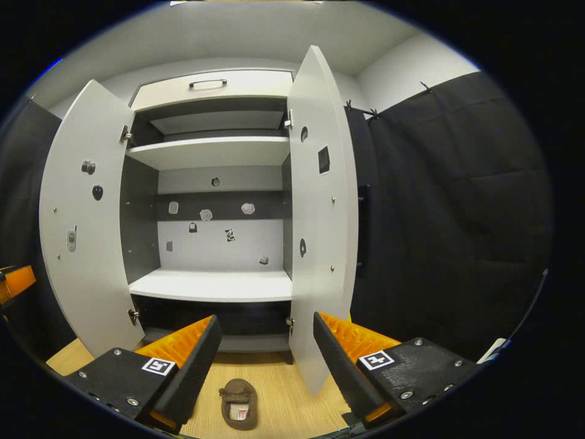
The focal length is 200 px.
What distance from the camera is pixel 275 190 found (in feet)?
2.582

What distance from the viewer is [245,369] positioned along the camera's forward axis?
1.438 feet

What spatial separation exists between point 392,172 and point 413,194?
0.213 m

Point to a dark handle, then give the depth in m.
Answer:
(208, 80), 0.409 m

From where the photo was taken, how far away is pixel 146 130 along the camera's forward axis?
47.0 centimetres

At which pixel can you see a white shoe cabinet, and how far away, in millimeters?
(211, 285), 509 millimeters

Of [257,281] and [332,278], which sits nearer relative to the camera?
[332,278]

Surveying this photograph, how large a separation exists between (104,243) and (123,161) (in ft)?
0.882

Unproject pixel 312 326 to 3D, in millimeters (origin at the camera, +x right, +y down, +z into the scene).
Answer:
(45, 225, 312)

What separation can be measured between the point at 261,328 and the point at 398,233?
0.865m

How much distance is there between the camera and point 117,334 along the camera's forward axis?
251 mm

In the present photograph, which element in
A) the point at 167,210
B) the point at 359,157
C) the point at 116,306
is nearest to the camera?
the point at 116,306

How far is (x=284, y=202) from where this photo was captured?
742 millimetres

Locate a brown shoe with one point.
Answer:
(239, 404)

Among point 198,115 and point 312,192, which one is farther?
point 198,115

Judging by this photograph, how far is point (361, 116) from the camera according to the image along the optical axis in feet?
3.534

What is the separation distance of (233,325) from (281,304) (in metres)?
0.241

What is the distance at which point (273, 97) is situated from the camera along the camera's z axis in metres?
0.485

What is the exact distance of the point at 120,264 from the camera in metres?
0.354

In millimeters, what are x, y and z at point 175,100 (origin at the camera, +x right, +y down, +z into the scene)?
(-325, -410, 393)
